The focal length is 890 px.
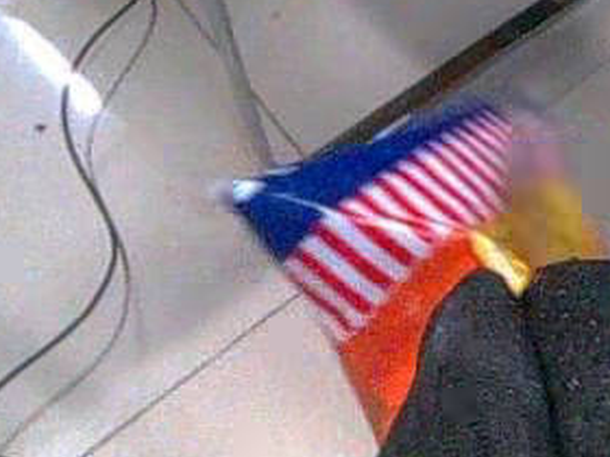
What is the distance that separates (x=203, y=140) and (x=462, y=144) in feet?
2.565

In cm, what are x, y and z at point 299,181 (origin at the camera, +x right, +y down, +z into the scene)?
(0.0, -0.6, 10.9)

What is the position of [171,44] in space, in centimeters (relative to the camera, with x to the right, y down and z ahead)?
(-13.5, -19.3, 95.5)

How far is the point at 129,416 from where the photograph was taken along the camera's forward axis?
80.4 cm

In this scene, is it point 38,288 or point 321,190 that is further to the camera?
point 38,288

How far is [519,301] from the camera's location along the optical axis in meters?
0.093

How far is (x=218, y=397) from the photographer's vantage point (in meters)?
0.785

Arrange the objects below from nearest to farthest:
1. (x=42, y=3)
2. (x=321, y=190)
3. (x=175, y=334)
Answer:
(x=321, y=190) < (x=175, y=334) < (x=42, y=3)

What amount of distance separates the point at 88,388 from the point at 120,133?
0.260m

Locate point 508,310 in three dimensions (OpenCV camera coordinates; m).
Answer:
(0.020, 0.008, 0.085)

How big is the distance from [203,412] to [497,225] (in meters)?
0.693

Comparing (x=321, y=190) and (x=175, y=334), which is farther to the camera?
(x=175, y=334)

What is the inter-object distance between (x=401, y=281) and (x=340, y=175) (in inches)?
0.62

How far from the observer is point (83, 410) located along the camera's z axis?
82.1cm

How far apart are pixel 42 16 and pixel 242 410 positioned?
0.521m

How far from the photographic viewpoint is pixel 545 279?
0.301 feet

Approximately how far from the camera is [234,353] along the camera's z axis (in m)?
0.797

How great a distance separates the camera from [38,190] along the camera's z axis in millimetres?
932

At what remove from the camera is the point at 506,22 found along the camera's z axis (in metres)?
0.836

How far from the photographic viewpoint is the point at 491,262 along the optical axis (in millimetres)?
108

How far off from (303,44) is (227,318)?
29.2cm

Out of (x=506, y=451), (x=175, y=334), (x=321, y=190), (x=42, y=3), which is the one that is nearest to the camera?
(x=506, y=451)
